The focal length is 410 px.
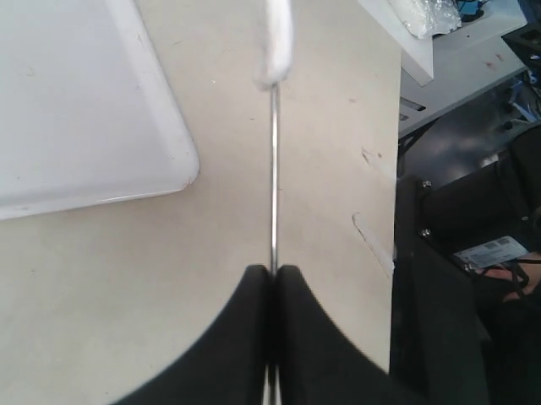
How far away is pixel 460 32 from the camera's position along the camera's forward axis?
4.574ft

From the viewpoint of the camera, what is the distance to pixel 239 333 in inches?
3.14

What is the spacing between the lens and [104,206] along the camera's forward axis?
263 mm

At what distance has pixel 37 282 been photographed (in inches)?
8.72

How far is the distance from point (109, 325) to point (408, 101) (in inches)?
58.79

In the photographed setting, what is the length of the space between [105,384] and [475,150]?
3323 millimetres

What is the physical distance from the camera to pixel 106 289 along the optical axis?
24.0cm

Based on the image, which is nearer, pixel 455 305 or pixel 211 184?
pixel 211 184

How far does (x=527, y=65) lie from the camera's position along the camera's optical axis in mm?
1376

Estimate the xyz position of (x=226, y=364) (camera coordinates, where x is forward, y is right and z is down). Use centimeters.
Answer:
(6.9, -0.7, 3.0)

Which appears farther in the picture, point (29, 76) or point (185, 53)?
point (185, 53)

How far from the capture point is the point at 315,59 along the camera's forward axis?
0.518m

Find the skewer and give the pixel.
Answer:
(274, 168)

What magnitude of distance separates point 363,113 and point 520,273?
0.257 m

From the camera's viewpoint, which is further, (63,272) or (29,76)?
(29,76)

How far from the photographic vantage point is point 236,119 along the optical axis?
376 millimetres

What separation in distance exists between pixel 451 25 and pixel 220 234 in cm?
74.7

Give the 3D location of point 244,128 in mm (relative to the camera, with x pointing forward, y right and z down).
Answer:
(377, -22, -50)
